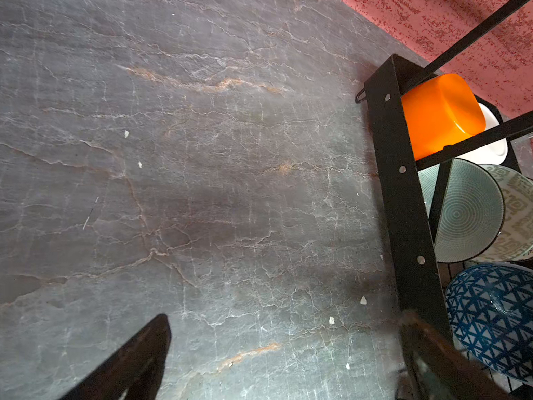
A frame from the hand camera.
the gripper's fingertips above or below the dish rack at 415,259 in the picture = below
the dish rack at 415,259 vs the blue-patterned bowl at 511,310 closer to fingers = the dish rack
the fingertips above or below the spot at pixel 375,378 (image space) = above
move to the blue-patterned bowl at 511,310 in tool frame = right: 24.5 cm / down: 12.8 cm / forward: 10.4 cm
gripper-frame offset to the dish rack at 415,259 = right: 14.0 cm / down: 7.9 cm / forward: 12.4 cm
